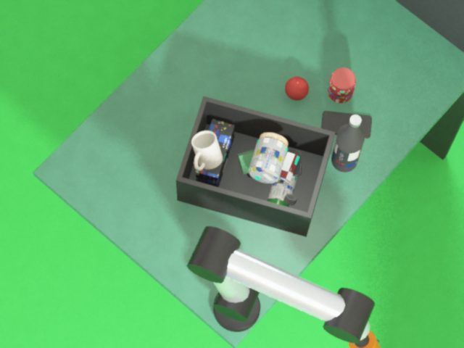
Out of the jar at column 341, row 85 and pixel column 380, row 195, closest to the camera is the jar at column 341, row 85.
Out of pixel column 418, row 177 and the mug at column 206, row 151, closest to the camera is the mug at column 206, row 151.
Out of pixel column 191, row 191 and pixel column 388, row 259, closest to the camera is pixel column 191, row 191.
Out of pixel column 454, row 277 and the bottle at column 348, row 145, closest to the camera is the bottle at column 348, row 145.
Out of pixel column 218, row 175 and pixel column 215, row 267, closest to the camera is pixel column 215, row 267.
Taking depth into account, the jar at column 341, row 85 and the mug at column 206, row 151 are 46 centimeters apart.
As the crow flies, pixel column 215, row 267 to the bottle at column 348, row 145 is 62 centimeters.
